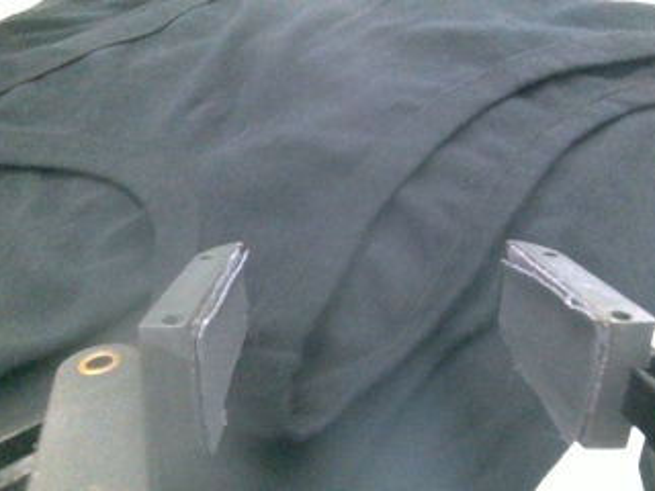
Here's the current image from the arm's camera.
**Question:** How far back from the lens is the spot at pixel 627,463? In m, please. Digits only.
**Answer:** 0.090

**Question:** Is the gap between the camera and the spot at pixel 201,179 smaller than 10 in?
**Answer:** yes

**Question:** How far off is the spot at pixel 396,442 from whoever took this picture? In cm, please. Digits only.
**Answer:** 11.6

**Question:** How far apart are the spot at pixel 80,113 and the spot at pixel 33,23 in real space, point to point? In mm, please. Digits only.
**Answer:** 95

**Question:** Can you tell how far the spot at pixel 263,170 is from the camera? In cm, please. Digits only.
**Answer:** 17.3

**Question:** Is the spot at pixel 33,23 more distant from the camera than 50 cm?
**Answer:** no

